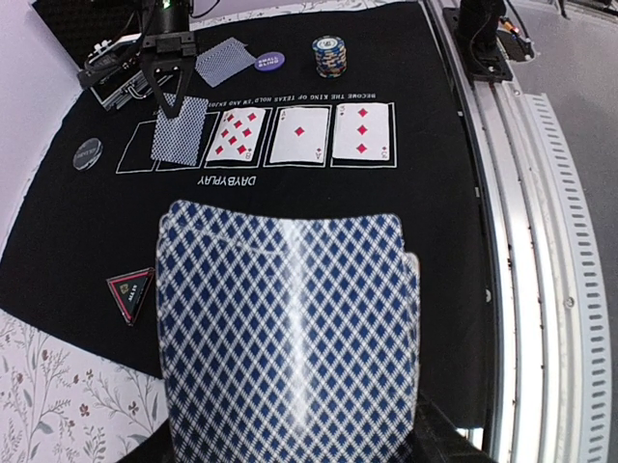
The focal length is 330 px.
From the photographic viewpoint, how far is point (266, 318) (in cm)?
6.8

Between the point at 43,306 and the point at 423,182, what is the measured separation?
50.4 centimetres

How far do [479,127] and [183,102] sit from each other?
0.362 m

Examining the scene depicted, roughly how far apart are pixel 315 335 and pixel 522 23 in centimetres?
64.4

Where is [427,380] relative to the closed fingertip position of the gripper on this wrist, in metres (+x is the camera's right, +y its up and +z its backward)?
(0.097, -0.072, -0.141)

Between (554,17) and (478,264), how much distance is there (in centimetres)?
57.4

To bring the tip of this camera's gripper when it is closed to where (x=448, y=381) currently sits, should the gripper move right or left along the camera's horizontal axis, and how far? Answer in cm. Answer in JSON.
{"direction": "right", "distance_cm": 11.3}

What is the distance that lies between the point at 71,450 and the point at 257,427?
1.311ft

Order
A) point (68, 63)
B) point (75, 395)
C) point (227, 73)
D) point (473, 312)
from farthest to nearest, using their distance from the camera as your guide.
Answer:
point (68, 63)
point (227, 73)
point (75, 395)
point (473, 312)

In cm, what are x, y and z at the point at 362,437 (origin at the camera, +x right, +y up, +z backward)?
(1.3, -4.8, -6.3)

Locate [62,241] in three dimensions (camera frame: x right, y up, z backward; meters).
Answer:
(-0.351, -0.021, -0.384)

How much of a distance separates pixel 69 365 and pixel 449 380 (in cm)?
41.3

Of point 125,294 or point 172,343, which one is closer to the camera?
point 172,343

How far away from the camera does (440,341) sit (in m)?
0.244

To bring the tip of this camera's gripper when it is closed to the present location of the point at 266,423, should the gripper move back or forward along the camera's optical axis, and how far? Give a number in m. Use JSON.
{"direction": "back", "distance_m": 0.033}

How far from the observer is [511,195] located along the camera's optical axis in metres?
0.299

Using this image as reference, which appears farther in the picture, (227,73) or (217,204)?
(227,73)

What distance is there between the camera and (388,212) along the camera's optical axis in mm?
312

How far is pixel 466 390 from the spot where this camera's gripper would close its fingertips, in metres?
0.192

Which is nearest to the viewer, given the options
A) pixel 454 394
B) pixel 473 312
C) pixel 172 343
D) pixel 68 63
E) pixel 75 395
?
pixel 172 343

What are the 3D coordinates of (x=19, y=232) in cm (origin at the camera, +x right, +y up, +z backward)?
(-49.2, -1.0, -41.6)

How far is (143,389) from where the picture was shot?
28.1 centimetres

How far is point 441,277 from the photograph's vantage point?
0.268 m

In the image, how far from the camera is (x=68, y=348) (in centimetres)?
31.3

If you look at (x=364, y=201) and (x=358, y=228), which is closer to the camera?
(x=358, y=228)

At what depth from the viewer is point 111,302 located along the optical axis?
1.075ft

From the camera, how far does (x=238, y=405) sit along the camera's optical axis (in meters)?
0.061
